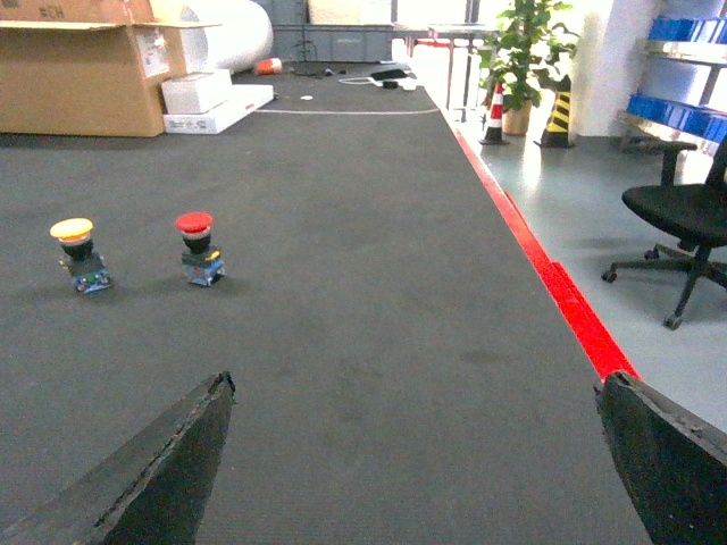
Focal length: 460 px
What depth does the camera see the surface at 336,469 at? ~0.322 m
Which one's further back, the surface at 142,502 or the surface at 201,64? the surface at 201,64
Find the distance between the surface at 108,375 and the camera. ~0.399 m
For this image, determine the depth of the surface at 287,457. ~0.329 m
Quick check: how far is the surface at 336,469 from the surface at 142,502? ~0.273 m
When you look at this picture and think about how far things are from the camera, which would you say is nearer, the surface at 454,379 or the surface at 149,25? the surface at 454,379
